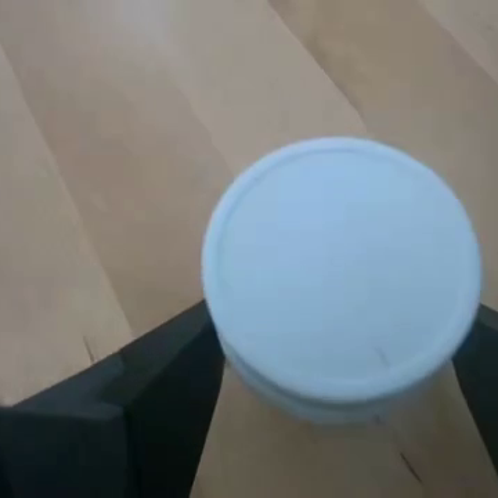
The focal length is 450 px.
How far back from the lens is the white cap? I'd estimate 7.8 centimeters.
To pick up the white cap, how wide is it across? Maybe 4.8 centimeters.
